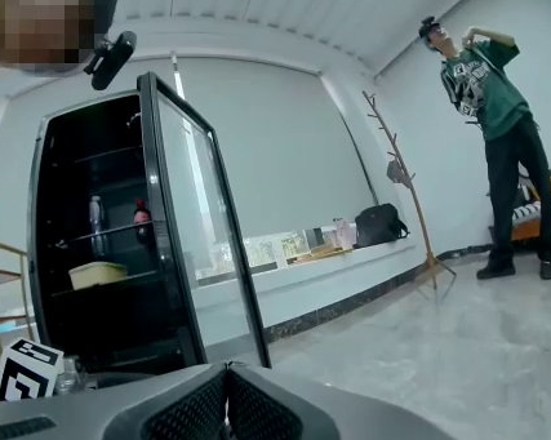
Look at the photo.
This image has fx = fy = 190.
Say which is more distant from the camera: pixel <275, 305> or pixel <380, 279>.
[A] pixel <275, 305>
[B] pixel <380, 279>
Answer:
B
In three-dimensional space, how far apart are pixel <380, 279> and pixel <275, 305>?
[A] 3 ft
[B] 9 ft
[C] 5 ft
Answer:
A
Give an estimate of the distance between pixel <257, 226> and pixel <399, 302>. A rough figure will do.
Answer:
4 ft.
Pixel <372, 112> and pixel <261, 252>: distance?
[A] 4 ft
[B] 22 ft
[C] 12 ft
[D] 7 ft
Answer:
D
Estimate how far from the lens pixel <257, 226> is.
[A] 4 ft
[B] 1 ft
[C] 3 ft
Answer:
A
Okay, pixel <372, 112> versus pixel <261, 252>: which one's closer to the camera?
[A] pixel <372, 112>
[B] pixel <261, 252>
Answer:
B
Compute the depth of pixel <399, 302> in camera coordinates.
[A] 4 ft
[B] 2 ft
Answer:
A
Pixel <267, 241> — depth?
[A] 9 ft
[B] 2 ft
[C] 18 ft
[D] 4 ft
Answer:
D
